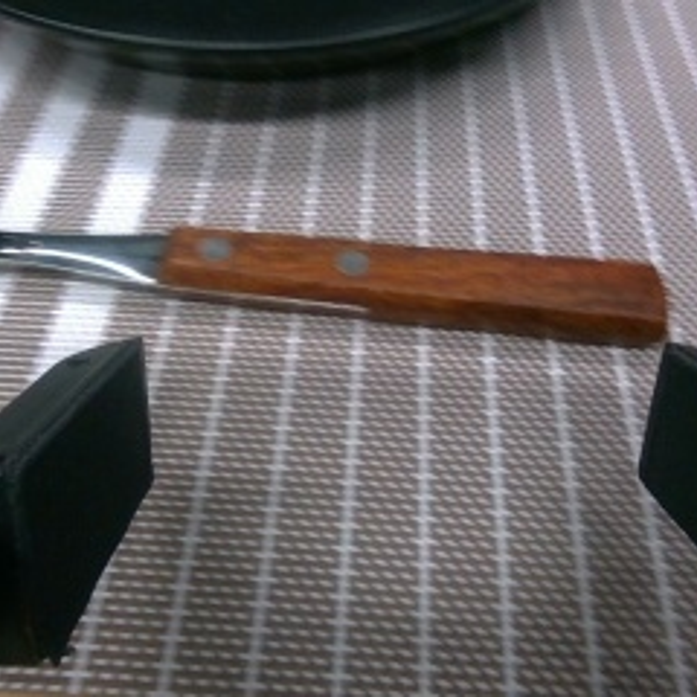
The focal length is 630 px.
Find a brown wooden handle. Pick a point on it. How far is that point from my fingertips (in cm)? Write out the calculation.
Where the fingertips would meet: pixel (382, 384), depth ≈ 11.2 cm
Brown wooden handle: pixel (593, 300), depth ≈ 12.2 cm
Ahead = object depth - fingertip depth = 12.2 - 11.2 = 1.0 cm
Right of the fingertips ≈ 4.2 cm
Down from the fingertips ≈ -1.6 cm
Straight-line distance = √(ahead² + right² + down²) = √(1.0² + 4.2² + (-1.6)²) = 4.6 cm
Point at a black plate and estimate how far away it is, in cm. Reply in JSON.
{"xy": [204, 36], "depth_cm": 13.8}
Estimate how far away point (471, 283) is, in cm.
12.3
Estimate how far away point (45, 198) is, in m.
0.145
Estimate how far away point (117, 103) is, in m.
0.164
